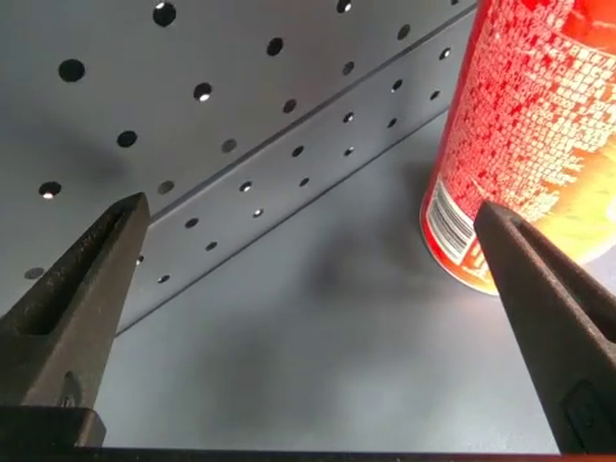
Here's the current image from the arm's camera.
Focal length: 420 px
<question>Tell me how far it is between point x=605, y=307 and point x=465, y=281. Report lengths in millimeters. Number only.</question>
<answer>87</answer>
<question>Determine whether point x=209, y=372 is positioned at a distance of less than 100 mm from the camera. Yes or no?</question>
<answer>No.</answer>
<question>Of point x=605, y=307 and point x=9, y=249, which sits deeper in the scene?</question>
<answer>point x=9, y=249</answer>
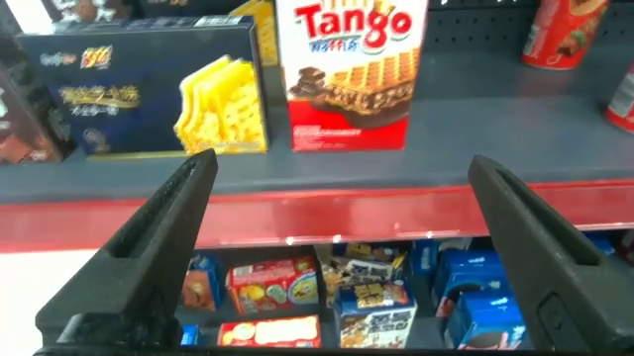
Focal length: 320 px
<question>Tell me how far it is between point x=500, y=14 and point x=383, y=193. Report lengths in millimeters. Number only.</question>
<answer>371</answer>
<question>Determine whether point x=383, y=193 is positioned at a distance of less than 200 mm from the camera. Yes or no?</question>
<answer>No.</answer>
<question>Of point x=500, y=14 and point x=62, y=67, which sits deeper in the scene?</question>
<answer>point x=500, y=14</answer>
